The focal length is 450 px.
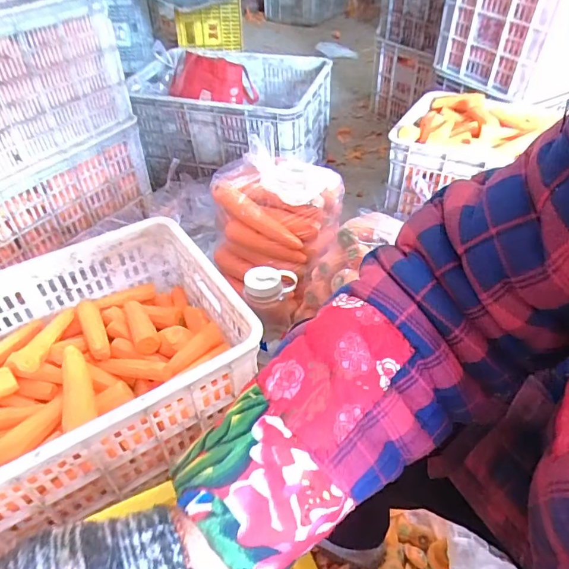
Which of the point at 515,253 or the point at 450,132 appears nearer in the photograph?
the point at 515,253

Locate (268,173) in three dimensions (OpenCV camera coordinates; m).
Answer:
(-0.031, -0.217, 0.874)

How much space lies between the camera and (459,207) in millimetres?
241

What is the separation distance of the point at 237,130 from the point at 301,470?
3.439 feet

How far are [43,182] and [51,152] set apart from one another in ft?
0.204

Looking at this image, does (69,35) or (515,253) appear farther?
(69,35)

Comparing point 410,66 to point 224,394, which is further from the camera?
point 410,66

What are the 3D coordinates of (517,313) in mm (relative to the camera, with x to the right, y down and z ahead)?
(118, 15, 225)

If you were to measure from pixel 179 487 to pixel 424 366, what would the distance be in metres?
0.139

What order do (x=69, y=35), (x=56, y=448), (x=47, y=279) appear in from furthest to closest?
(x=69, y=35), (x=47, y=279), (x=56, y=448)

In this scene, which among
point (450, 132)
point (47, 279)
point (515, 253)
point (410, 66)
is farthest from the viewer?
point (410, 66)

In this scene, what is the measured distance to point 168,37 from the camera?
2.356m

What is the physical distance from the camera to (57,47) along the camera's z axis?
0.839 meters

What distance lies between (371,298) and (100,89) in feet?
3.037

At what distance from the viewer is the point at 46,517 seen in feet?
1.906

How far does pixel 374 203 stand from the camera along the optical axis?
129.5 centimetres

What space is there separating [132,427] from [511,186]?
533 mm

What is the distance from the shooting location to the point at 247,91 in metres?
1.313

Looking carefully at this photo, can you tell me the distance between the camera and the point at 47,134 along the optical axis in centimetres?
89.9

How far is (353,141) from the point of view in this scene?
1.608 m

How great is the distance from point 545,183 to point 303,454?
0.167 metres

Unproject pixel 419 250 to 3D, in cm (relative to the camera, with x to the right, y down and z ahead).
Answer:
(7.8, -1.9, 25.8)

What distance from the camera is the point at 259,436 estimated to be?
8.64 inches
